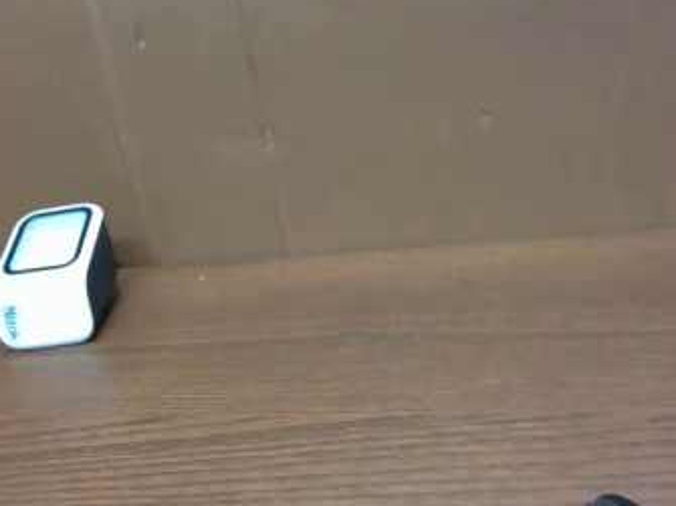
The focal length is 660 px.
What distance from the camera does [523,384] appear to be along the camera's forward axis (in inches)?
16.53

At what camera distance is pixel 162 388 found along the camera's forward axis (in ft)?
1.518

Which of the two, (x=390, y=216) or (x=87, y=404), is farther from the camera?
(x=390, y=216)

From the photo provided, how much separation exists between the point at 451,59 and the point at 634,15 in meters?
0.139

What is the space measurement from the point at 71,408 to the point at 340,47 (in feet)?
1.209

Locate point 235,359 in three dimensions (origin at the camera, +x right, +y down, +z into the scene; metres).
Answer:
(-0.079, 0.081, 0.490)

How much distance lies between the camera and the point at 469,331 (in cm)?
48.3

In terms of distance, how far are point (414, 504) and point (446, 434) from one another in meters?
0.058

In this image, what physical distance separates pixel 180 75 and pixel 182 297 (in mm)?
206

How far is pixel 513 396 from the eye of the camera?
410 millimetres

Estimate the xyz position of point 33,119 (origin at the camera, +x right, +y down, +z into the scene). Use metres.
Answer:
(-0.309, -0.136, 0.641)

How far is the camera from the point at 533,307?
506 millimetres

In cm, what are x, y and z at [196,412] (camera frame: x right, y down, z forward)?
(-9.6, 10.8, 43.1)

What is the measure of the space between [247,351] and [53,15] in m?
0.370

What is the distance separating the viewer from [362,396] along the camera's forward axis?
42.8 centimetres

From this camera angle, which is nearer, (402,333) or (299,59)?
(402,333)

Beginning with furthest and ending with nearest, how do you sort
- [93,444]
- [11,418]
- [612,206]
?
[612,206] > [11,418] > [93,444]

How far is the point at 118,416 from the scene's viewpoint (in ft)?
1.433

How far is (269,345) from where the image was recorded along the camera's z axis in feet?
1.648

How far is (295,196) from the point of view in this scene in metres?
0.635

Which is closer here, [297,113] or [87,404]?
[87,404]

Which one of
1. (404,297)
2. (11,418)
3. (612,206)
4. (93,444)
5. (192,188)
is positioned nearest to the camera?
(93,444)

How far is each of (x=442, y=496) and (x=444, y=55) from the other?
14.58 inches
